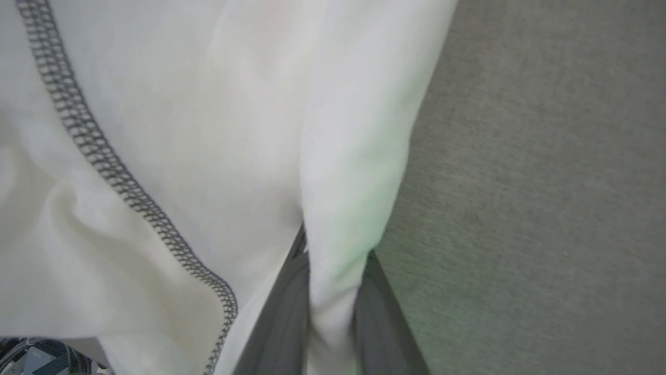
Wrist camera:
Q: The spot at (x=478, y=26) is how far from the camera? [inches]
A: 4.5 in
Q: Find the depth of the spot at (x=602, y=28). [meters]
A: 0.115 m
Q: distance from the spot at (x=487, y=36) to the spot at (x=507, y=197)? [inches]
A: 2.9 in
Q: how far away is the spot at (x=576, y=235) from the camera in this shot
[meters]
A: 0.106 m
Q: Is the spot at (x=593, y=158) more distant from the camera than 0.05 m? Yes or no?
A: Yes
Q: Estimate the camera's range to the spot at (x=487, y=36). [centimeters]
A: 11.4 cm
